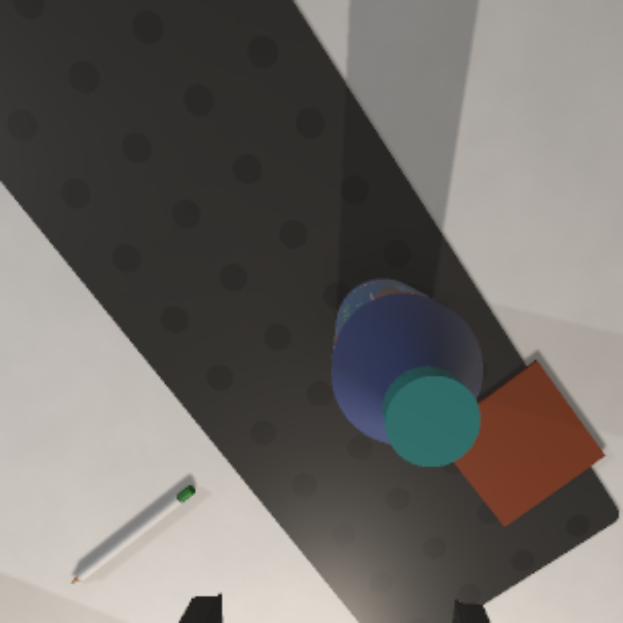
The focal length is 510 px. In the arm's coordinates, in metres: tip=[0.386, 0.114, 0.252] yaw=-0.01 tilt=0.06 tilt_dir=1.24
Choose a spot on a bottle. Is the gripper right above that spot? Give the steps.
Bottle: pixel (420, 397)
Spot straight below the gripper: (342, 351)
Error right in the image ≈ 0.024 m
Error up in the image ≈ 0.028 m, ignoring height (the point only appears below the landing spot because of the viewpoint)
Image right, in the arm's axes = (cos(yaw), sin(yaw)) = (cos(-0.01), sin(-0.01)) = (1.000, -0.010)
Image up, in the arm's axes = (-sin(yaw), cos(yaw)) = (0.010, 1.000)
Move = error right * image right + error up * image up = 0.024 * (1.000, -0.010) + 0.028 * (0.010, 1.000) = (0.024, 0.028) m
New position = tip + move = (0.386, 0.114) + (0.024, 0.028) = (0.410, 0.142) m
Distance to move = sqrt(0.024^2 + 0.028^2) = 0.037 m
Lined up (within 0.02 m)? 0.037 >= 0.02, so no
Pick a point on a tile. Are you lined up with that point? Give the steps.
Tile: pixel (525, 445)
Spot straight below the gripper: (342, 351)
Error right in the image ≈ 0.142 m
Error up in the image ≈ -0.067 m
Image right, in the arm's axes = (cos(yaw), sin(yaw)) = (cos(-0.01), sin(-0.01)) = (1.000, -0.010)
Image up, in the arm's axes = (-sin(yaw), cos(yaw)) = (0.010, 1.000)
Move = error right * image right + error up * image up = 0.142 * (1.000, -0.010) + (-0.067) * (0.010, 1.000) = (0.141, -0.068) m
New position = tip + move = (0.386, 0.114) + (0.141, -0.068) = (0.527, 0.046) m
Distance to move = sqrt(0.141^2 + (-0.068)^2) = 0.157 m
Lined up (within 0.02 m)? 0.157 >= 0.02, so no
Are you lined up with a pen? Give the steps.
Pen: pixel (134, 533)
Spot straight below the gripper: (342, 351)
Error right in the image ≈ -0.152 m
Error up in the image ≈ -0.146 m
Image right, in the arm's axes = (cos(yaw), sin(yaw)) = (cos(-0.01), sin(-0.01)) = (1.000, -0.010)
Image up, in the arm's axes = (-sin(yaw), cos(yaw)) = (0.010, 1.000)
Move = error right * image right + error up * image up = -0.152 * (1.000, -0.010) + (-0.146) * (0.010, 1.000) = (-0.153, -0.144) m
New position = tip + move = (0.386, 0.114) + (-0.153, -0.144) = (0.233, -0.030) m
Distance to move = sqrt((-0.153)^2 + (-0.144)^2) = 0.210 m
Lined up (within 0.02 m)? 0.210 >= 0.02, so no
